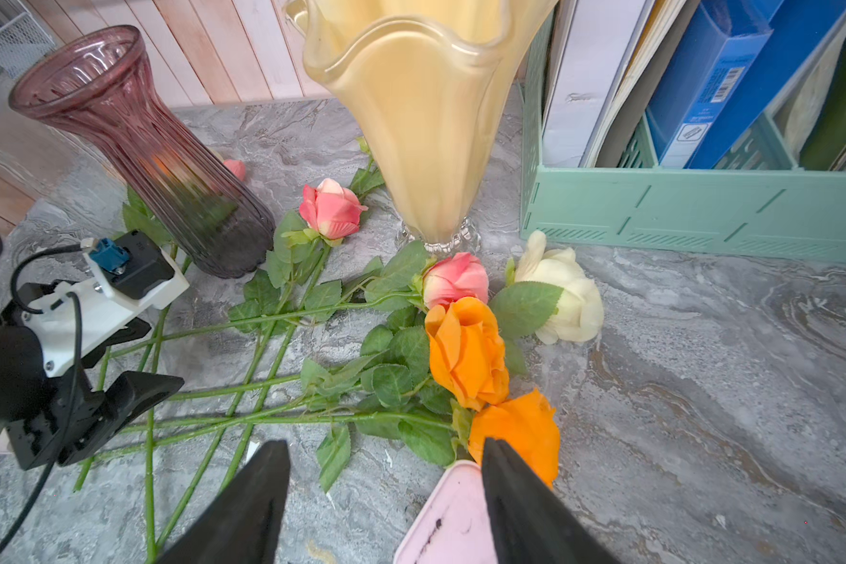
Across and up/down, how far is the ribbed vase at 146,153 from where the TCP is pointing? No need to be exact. left by 20 cm, up by 5 cm
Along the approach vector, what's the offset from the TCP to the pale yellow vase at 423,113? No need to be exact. 13 cm
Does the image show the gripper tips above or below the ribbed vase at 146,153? below
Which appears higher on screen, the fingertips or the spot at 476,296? the spot at 476,296
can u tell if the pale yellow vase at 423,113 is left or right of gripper right
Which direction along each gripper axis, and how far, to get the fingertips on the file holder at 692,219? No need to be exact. right by 25 cm, up by 1 cm, forward by 20 cm
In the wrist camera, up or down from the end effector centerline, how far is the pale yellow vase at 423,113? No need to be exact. up by 8 cm
